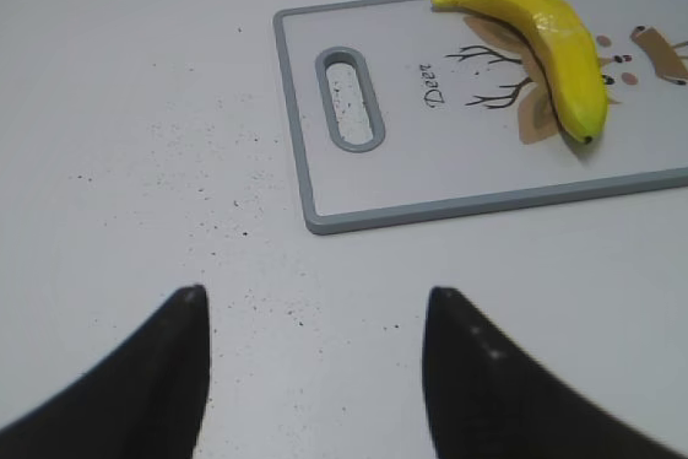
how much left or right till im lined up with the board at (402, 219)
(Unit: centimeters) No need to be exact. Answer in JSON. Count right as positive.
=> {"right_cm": 6}
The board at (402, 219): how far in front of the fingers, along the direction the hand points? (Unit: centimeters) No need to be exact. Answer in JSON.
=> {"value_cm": 26}
